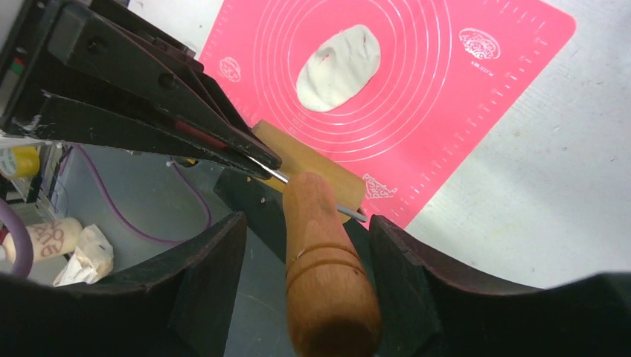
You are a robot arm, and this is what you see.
> If a depth image from this camera shows near things brighter, would the dough at <338, 70> appear darker than the wooden roller at <303, 160>?
yes
> For a time-of-flight sensor at the lens, would the dough at <338, 70> or the wooden roller at <303, 160> return its echo later? Answer the dough at <338, 70> or the wooden roller at <303, 160>.
the dough
